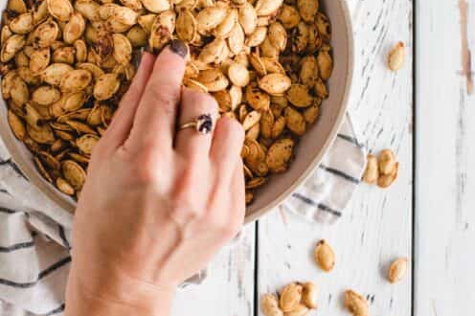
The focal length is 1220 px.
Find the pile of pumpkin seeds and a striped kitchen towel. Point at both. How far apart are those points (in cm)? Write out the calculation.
Pile of pumpkin seeds: at (154, 5), depth ~ 73.6 cm
Striped kitchen towel: at (23, 222), depth ~ 79.2 cm
Offset across the image ~ 16.3 cm
Depth offset = 79.2 - 73.6 = 5.6 cm
Straight-line distance = sqrt(offset across the image**2 + depth offset**2) = sqrt(16.3**2 + 5.6**2) = 17.2 cm
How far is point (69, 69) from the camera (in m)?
0.744
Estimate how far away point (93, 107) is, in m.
0.741
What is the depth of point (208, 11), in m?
0.732
